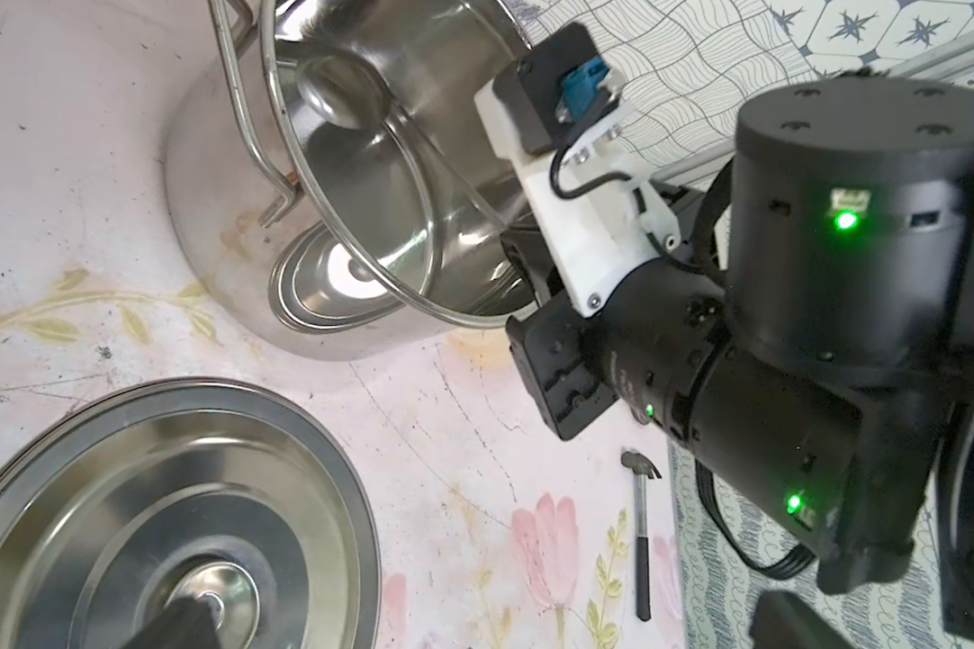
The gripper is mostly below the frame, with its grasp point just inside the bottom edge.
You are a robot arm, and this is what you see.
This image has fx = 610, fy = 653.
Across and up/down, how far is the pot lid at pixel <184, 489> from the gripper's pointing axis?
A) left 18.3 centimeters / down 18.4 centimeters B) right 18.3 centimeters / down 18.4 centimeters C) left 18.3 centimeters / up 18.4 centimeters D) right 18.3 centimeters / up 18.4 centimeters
A
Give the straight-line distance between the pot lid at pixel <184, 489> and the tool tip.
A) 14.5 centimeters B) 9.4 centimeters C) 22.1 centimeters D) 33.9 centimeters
D
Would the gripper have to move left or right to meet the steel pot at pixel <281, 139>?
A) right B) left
B
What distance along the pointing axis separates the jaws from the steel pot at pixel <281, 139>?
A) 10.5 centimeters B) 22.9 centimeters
B
